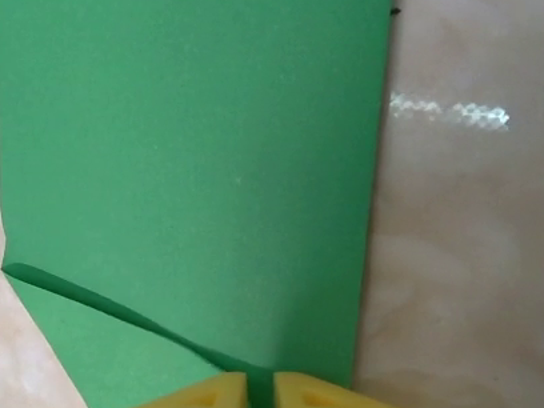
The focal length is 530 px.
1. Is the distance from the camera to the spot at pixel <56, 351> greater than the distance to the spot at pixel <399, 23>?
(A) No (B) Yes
(B) Yes
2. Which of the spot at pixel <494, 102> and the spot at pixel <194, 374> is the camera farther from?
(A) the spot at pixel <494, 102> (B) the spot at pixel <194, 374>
(B) the spot at pixel <194, 374>
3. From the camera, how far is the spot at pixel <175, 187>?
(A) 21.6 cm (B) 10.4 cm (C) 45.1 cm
(B) 10.4 cm
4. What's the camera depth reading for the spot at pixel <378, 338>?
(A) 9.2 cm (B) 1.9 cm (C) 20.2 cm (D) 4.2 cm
(A) 9.2 cm
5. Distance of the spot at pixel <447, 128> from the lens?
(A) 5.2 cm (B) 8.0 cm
(B) 8.0 cm
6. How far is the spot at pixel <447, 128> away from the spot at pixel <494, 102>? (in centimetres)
0.7 cm.
